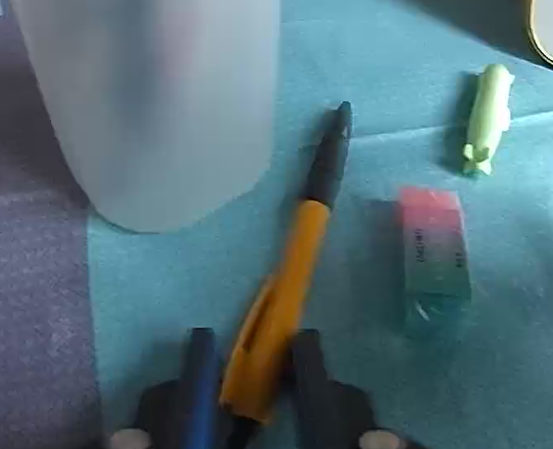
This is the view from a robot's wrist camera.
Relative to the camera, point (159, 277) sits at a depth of 142 mm.
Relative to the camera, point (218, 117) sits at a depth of 131 mm.
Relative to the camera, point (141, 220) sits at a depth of 148 mm.
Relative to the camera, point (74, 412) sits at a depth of 116 mm.
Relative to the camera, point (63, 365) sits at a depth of 123 mm.
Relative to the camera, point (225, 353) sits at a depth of 129 mm.
